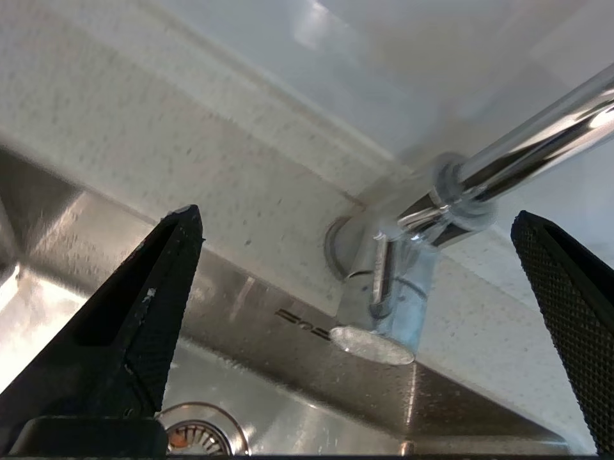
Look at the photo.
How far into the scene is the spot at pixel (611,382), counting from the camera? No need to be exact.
7 cm

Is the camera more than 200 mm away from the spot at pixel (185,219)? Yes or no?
no

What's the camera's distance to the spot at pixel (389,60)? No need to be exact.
24 cm

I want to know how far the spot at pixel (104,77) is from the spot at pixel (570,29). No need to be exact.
27 cm

